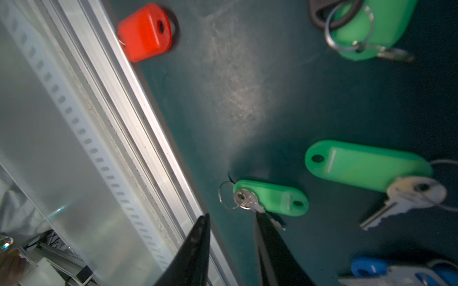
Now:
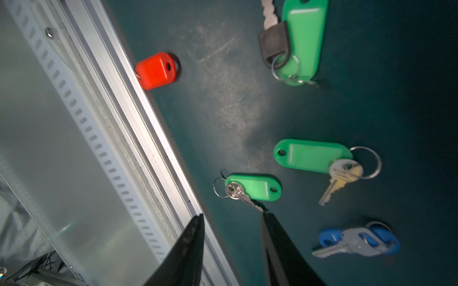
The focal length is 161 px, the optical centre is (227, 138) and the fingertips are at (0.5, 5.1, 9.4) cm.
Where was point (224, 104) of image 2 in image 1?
[238, 86]
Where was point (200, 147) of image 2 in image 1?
[203, 142]
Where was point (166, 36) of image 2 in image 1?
out of view
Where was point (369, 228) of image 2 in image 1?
[433, 269]
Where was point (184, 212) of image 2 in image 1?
[182, 213]
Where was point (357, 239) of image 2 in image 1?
[412, 279]
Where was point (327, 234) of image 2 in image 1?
[363, 264]
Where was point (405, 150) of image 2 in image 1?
out of view
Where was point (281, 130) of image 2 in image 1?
[321, 127]
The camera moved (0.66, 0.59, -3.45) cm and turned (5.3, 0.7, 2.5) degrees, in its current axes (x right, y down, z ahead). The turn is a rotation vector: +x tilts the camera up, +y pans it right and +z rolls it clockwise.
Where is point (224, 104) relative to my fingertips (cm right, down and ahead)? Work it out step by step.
Same point in image 1: (238, 86)
Lens distortion: small
Corrected for the turn = (238, 86) rotated by (-5.3, -0.7, -2.5) degrees = (234, 102)
Disparity in x = 234 - 224 = 10 px
Pixels from centre = 234 - 227 = 7 px
Depth = (focal length * move right - pixels from centre * move ahead) / disparity = (161 * 0.66 - 7 * (-3.45)) / 10 = (106.26 - (-24.15)) / 10 = 130.41 / 10 = 13.0 cm
Right of the camera ~ -0.3 cm
Down from the camera ~ -2.6 cm
Offset = (right, down, depth) - fingertips = (-0.3, -2.6, 13.0) - (0.5, 5.1, 9.4) = (-0.8, -7.7, 3.6) cm
If I closed now, would that point be between the fingertips? no
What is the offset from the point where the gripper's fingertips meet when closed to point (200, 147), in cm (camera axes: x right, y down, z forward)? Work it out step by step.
Same point in image 1: (203, 142)
Lens distortion: small
Corrected for the turn = (203, 142) rotated by (-5.3, -0.7, -2.5) degrees = (201, 158)
Disparity in y = 158 - 147 = 11 px
Pixels from centre = 158 - 138 = 20 px
Depth = (focal length * move down - pixels from centre * move ahead) / disparity = (161 * 0.59 - 20 * (-3.45)) / 11 = (94.99 - (-69)) / 11 = 163.99 / 11 = 14.9 cm
Right of the camera = (x - centre x) * depth / focal length = (200 - 227) * 14.9 / 161 = -2.5 cm
Down from the camera = (y - centre y) * depth / focal length = (147 - 138) * 14.9 / 161 = 0.8 cm
Offset = (right, down, depth) - fingertips = (-2.5, 0.8, 14.9) - (0.5, 5.1, 9.4) = (-3.0, -4.3, 5.5) cm
If I closed now, would that point be between the fingertips? no
